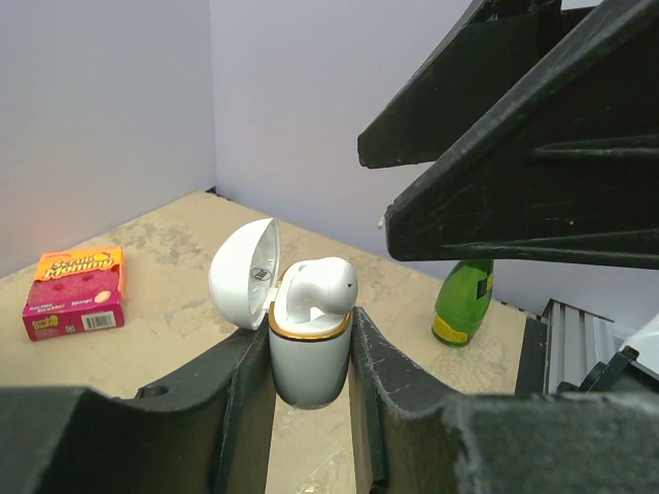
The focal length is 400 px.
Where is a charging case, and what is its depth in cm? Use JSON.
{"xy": [310, 352], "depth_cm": 10.0}
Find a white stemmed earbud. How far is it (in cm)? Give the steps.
Location: (323, 285)
Opposite edges: (286, 295), (357, 281)
Size in pixels = sqrt((357 - 286)**2 + (295 - 281)**2) = 72 px
Actual size ~ 1.8 cm
Depth = focal length * actual size / size in pixels = 400 * 1.8 / 72 = 10.0 cm
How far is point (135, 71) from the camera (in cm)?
65.4
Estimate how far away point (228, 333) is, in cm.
53.9
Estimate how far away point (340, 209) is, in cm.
79.9
